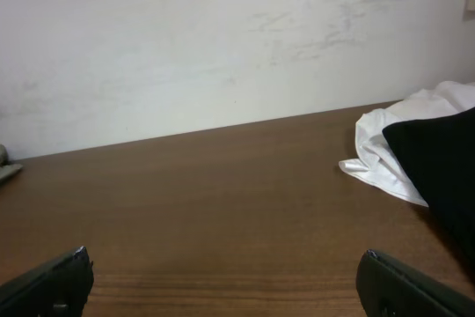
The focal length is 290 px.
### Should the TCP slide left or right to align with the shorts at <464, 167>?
right

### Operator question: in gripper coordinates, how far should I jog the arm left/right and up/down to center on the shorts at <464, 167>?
right 28.6 cm; down 8.0 cm

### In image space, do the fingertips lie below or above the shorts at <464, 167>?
below

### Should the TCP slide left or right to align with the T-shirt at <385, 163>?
right

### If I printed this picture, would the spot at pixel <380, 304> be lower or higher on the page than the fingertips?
lower

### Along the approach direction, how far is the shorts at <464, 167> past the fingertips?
approx. 23.3 cm

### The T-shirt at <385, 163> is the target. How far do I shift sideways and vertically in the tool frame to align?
right 22.2 cm; down 10.0 cm

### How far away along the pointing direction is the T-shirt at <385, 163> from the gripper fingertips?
approx. 28.5 cm

